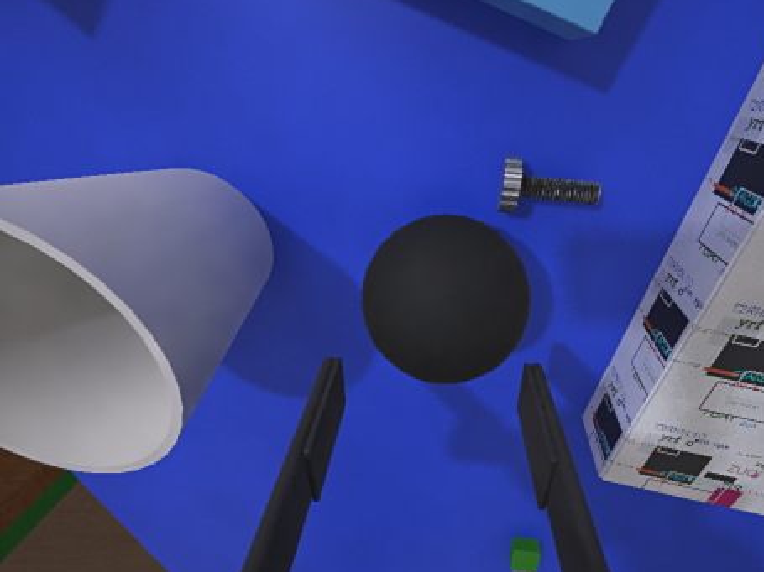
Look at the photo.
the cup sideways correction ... Left: 69 mm.
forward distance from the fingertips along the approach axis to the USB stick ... 31 mm.
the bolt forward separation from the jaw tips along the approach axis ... 28 mm.
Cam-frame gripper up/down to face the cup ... Up.
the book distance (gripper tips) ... 103 mm.
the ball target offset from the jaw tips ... Right: 4 mm, up: 39 mm, back: 9 mm.
